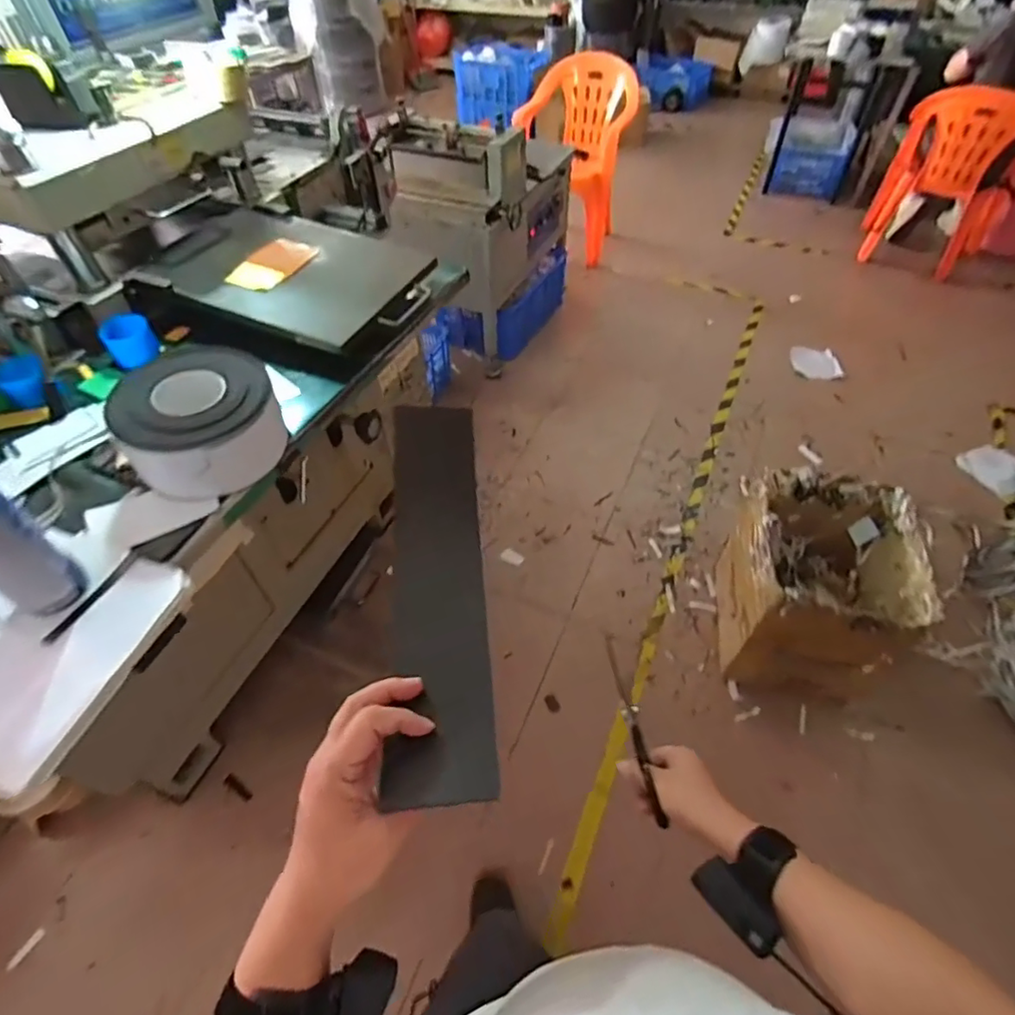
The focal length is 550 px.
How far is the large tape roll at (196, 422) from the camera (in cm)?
70.0
